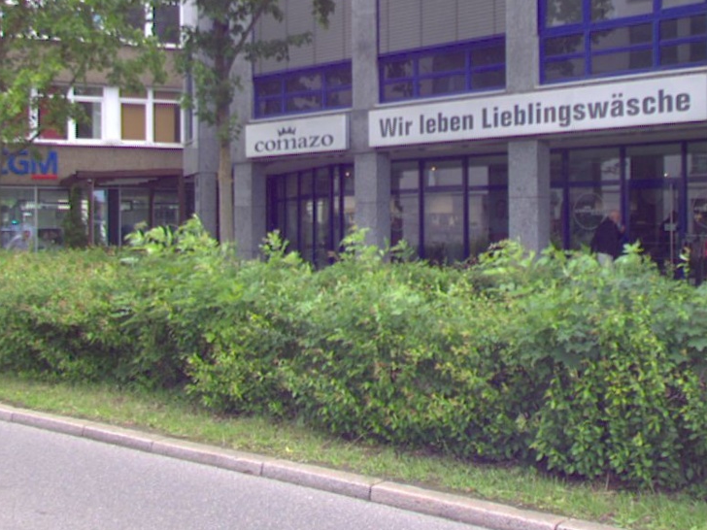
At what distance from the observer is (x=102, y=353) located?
9.32 m

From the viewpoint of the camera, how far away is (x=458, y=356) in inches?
241

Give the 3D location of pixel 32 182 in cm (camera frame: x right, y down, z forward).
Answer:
(-1027, -259, 3116)

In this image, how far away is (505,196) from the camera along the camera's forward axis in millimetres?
21521

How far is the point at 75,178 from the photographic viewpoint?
27243mm

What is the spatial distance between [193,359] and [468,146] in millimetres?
11143

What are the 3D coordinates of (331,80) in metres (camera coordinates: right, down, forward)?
(-0.45, -3.82, 20.37)

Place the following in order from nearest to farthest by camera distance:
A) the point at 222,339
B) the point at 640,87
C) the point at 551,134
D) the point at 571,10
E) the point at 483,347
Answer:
the point at 483,347
the point at 222,339
the point at 640,87
the point at 551,134
the point at 571,10

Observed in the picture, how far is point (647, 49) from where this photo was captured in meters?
15.6

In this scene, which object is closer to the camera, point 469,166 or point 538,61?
point 538,61

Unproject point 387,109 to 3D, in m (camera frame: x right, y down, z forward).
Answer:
(0.69, -3.02, 19.13)

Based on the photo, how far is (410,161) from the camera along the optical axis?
73.0ft

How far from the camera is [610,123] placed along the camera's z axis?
51.7ft

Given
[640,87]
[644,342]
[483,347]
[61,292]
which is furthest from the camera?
[640,87]

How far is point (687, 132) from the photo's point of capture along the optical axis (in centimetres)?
1779

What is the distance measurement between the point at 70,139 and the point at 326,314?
26.8m

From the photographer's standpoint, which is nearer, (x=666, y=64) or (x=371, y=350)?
(x=371, y=350)

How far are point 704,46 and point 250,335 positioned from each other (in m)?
10.4

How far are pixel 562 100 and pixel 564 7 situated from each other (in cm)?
266

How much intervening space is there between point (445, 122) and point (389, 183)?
2.19m

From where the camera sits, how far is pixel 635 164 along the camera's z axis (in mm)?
21128

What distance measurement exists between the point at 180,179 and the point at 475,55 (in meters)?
12.1

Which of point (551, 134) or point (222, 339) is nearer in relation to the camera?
point (222, 339)
